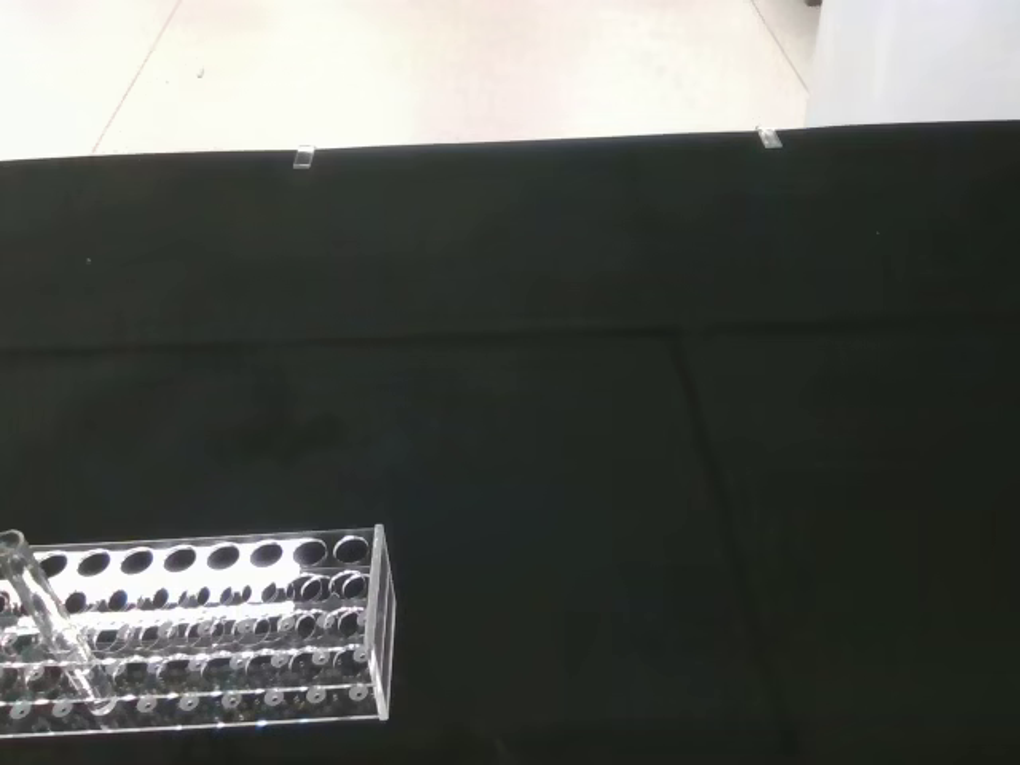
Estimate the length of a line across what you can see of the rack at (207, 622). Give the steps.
True size ≈ 10.4 cm
Edges: (195, 540), (198, 729)
Apparent size = √((198 - 195)² + (729 - 540)²) = 189 px
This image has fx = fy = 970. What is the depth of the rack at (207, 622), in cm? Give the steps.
Depth = focal length · true size / apparent size = 970 · 10.4 / 189 = 53.4 cm
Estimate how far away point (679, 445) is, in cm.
70.6
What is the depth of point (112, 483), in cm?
68.6
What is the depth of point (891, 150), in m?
1.038
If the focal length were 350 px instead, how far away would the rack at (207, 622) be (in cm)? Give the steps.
Depth = focal length · true size / apparent size = 350 · 10.4 / 189 = 19.3 cm
